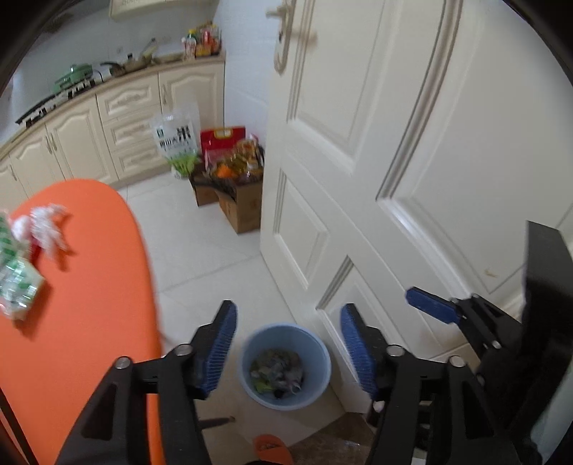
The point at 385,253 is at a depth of 12.1 in.
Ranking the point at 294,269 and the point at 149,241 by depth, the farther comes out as the point at 149,241.
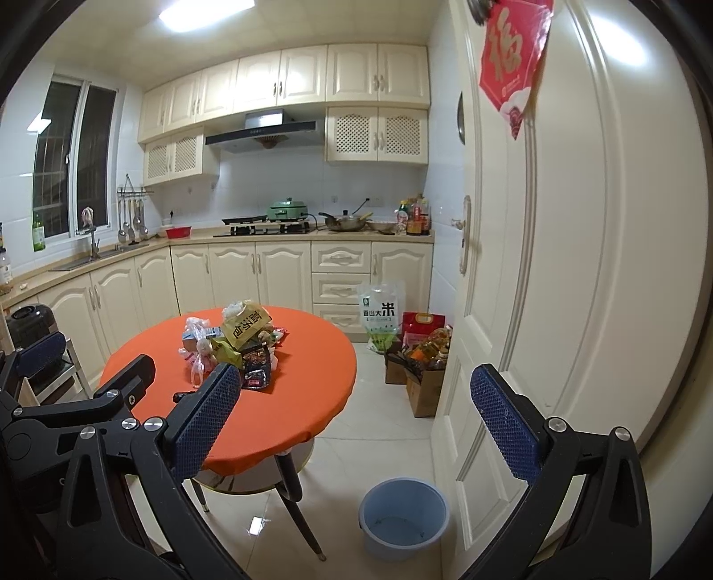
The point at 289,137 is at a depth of 79.4 in.
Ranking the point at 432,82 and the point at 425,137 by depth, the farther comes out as the point at 425,137.
